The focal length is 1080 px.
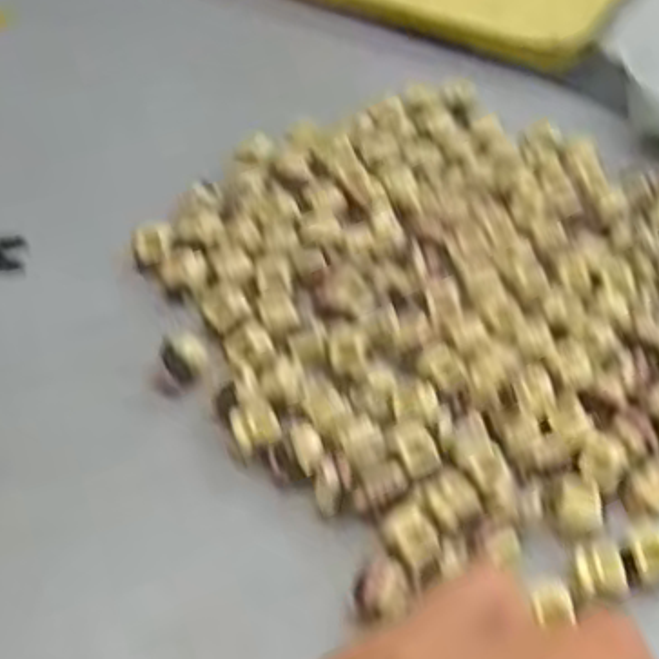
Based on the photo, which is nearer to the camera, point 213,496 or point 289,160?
point 213,496

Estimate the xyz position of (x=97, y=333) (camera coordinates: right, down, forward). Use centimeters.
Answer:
(-8.0, 0.1, 38.5)

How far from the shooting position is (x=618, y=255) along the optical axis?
1.269 ft

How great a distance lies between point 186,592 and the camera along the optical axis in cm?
32.6

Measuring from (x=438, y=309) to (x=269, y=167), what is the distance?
9.7 centimetres

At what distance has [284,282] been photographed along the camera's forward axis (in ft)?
1.264

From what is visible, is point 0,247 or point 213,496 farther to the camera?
point 0,247

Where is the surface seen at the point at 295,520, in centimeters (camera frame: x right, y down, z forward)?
(-1.0, 5.7, 33.3)

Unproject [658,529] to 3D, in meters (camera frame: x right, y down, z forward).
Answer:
(0.096, 0.059, 0.314)

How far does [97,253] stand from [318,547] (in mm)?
148

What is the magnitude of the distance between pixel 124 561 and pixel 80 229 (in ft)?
0.460

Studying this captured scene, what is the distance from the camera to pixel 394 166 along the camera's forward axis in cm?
42.3

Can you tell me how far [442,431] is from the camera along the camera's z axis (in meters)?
0.339

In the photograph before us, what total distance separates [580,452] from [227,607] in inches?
4.50

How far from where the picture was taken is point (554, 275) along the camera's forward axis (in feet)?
1.245

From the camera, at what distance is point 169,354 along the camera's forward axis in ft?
1.190

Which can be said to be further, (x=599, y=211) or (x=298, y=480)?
(x=599, y=211)

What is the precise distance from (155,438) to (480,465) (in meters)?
0.105

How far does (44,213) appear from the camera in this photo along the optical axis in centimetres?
41.4

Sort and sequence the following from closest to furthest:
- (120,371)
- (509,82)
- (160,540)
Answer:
1. (160,540)
2. (120,371)
3. (509,82)

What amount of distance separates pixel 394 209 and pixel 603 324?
0.092 metres

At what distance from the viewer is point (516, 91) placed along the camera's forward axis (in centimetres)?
47.6

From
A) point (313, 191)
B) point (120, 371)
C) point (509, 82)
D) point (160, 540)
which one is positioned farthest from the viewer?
point (509, 82)
